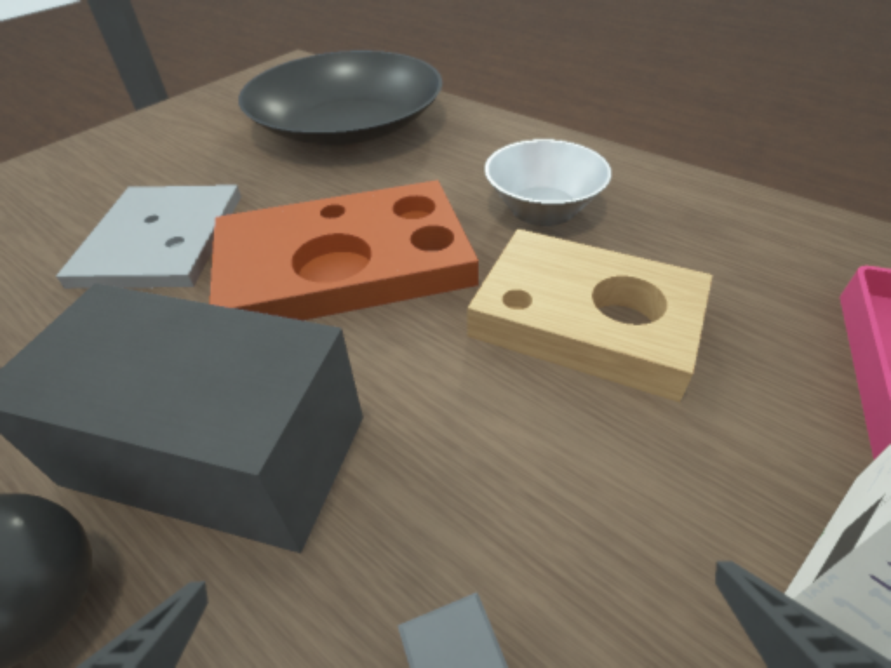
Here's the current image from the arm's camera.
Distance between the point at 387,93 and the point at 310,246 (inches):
9.8 inches
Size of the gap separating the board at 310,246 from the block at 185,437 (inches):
1.2 inches
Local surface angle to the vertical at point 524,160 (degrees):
32 degrees
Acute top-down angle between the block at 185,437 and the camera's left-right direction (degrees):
15 degrees
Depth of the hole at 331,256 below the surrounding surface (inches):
0.6 inches
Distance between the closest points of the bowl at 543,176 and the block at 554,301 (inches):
0.8 inches
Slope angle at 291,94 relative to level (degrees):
33 degrees
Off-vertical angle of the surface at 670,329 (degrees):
90 degrees
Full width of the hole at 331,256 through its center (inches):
1.8 inches
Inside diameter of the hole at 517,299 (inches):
0.6 inches
